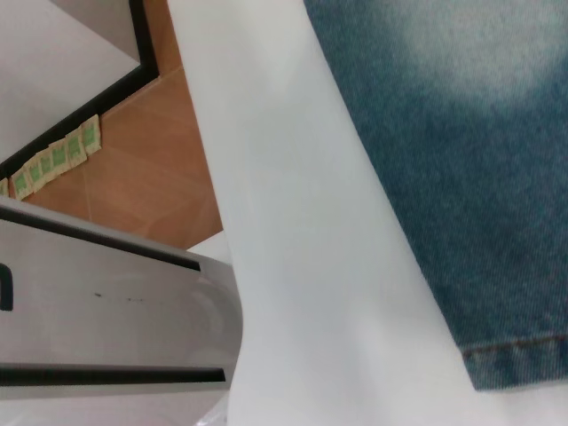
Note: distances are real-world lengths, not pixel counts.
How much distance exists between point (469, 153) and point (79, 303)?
1.308 ft

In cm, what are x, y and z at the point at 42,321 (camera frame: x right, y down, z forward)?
(-21.3, 9.2, 46.6)

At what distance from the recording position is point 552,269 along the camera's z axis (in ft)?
0.731

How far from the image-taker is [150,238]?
1324 mm

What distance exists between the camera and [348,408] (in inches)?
9.76

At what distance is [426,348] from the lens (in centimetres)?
23.8

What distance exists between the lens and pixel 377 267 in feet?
0.846

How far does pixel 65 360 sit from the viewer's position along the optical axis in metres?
0.474

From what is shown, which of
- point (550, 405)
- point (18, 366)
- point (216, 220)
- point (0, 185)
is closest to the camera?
point (550, 405)

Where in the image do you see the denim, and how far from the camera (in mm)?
[461,133], 256 mm

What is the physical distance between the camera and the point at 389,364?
244 mm

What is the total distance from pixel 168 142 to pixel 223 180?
1.107m

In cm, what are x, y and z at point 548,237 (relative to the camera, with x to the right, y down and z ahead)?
(10.8, 1.0, 22.8)

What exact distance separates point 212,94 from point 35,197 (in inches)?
55.73

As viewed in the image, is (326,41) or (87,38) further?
(87,38)

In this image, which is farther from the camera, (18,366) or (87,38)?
(87,38)

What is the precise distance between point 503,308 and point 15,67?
1.370 metres

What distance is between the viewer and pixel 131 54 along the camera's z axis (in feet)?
4.615
